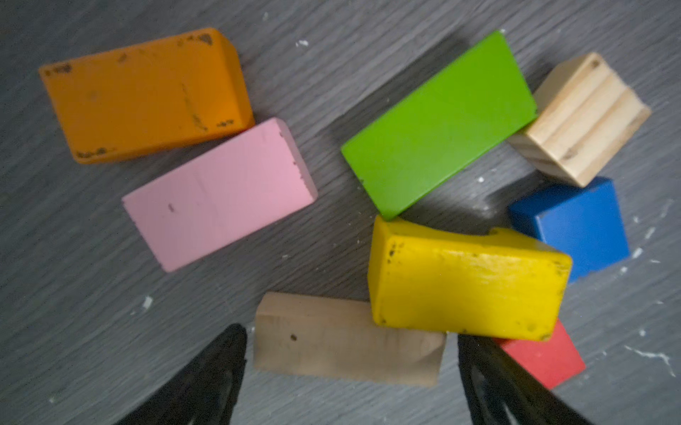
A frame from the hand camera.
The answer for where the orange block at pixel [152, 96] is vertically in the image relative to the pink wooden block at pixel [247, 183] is up.
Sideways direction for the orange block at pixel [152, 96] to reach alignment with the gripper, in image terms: right.
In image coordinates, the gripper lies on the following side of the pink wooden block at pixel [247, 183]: right.
